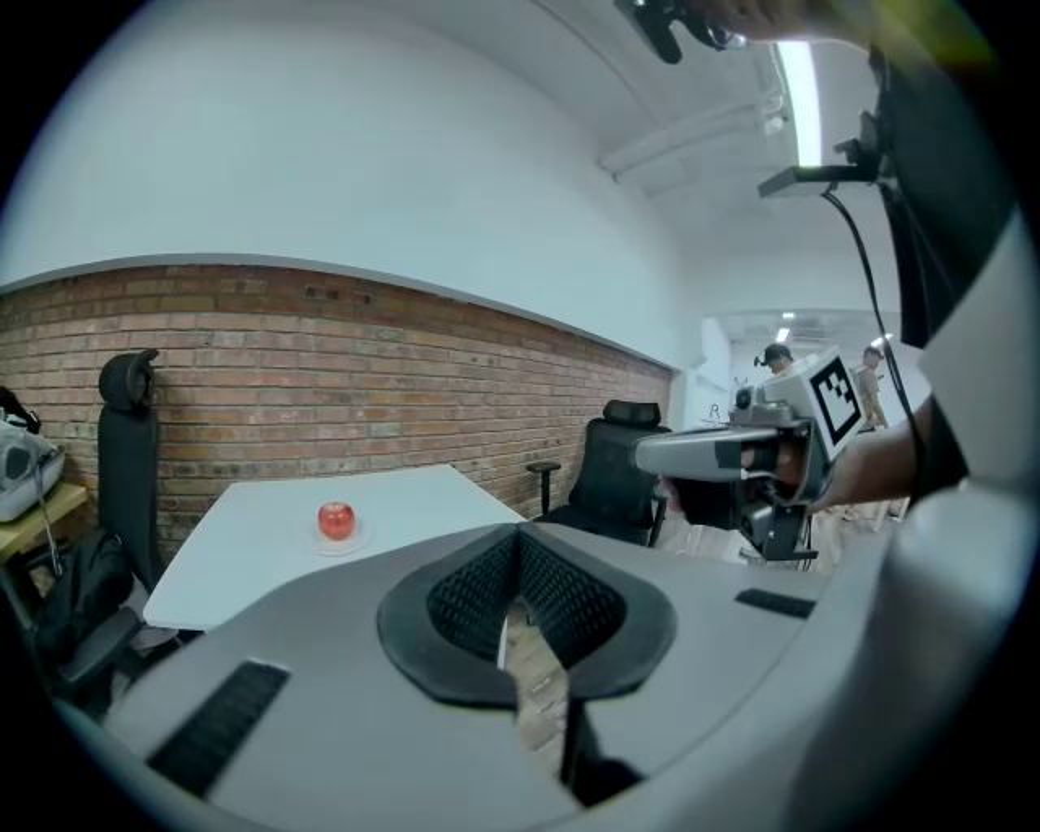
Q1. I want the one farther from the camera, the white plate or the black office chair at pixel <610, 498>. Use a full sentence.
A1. Of the pair the white plate and the black office chair at pixel <610, 498>, the one farther out is the black office chair.

